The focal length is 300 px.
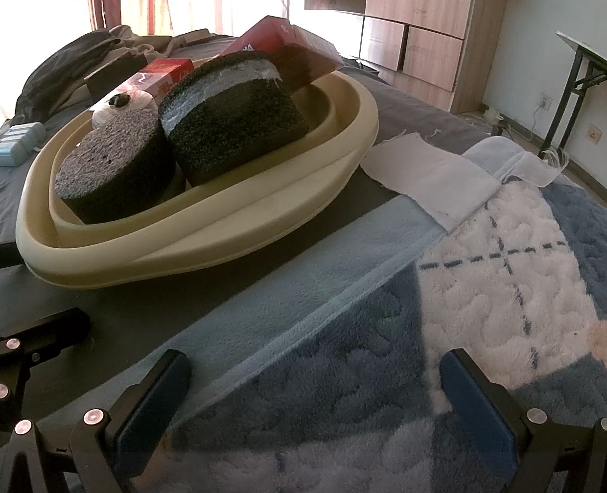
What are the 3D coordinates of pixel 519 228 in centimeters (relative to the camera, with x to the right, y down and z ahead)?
(13.1, -1.4, 15.6)

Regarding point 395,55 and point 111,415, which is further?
point 395,55

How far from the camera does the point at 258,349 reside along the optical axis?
4.64 inches

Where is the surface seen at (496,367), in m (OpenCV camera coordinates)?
(0.082, 0.050, 0.106)

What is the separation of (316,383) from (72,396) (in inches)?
4.37

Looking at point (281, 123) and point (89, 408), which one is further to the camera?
point (281, 123)

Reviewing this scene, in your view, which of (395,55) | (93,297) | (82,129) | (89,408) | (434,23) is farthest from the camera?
(395,55)

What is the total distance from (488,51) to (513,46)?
200 millimetres

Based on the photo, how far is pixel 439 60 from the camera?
1469mm

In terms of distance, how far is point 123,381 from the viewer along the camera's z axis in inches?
4.17

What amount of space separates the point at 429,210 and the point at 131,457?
176 millimetres

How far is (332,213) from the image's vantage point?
0.557 ft

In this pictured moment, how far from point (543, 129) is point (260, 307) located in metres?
2.224

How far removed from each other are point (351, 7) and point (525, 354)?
2457 mm

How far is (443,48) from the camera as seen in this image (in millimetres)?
1405

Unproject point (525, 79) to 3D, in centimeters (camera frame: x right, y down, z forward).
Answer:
(141.7, -112.6, 140.4)

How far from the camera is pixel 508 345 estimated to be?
112mm

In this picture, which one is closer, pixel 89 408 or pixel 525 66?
pixel 89 408

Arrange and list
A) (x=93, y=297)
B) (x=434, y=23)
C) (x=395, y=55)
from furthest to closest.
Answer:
(x=395, y=55)
(x=434, y=23)
(x=93, y=297)

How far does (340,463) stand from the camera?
3.40 inches

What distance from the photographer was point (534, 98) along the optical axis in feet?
4.672

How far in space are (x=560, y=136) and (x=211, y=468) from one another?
2.271 meters

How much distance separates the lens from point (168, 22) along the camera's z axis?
1.533 metres
